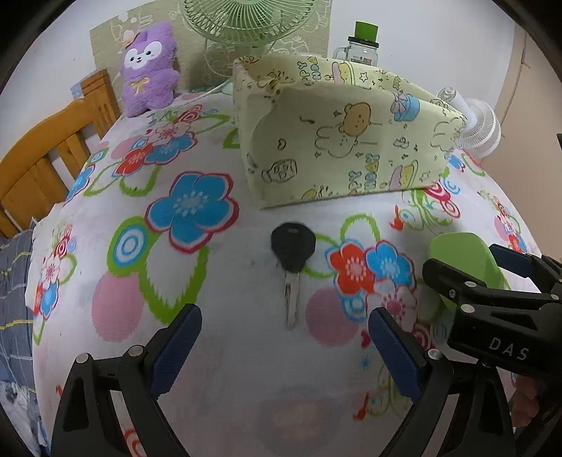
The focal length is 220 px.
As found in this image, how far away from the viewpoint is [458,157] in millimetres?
262

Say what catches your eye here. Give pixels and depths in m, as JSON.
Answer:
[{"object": "black-headed key", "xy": [292, 260], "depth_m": 0.142}]

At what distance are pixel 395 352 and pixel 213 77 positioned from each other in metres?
0.592

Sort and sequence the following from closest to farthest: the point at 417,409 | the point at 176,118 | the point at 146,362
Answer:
the point at 417,409 → the point at 146,362 → the point at 176,118

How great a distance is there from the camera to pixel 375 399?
96mm

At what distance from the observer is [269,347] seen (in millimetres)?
115

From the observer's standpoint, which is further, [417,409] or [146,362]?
[146,362]

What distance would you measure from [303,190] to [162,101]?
401 millimetres

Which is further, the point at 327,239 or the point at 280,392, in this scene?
the point at 327,239

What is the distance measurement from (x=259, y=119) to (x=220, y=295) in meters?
0.107

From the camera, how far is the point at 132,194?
0.594ft

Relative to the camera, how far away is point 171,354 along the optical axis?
2.90 inches

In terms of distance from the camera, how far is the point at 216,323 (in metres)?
0.121

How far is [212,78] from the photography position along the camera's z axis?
1.275ft

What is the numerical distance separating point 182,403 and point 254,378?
4.8 centimetres

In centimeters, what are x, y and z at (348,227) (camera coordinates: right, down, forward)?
(5.0, -1.4, 16.3)

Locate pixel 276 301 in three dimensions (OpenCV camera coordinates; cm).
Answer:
(-0.4, 3.4, 13.1)

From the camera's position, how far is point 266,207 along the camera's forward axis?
0.546 ft
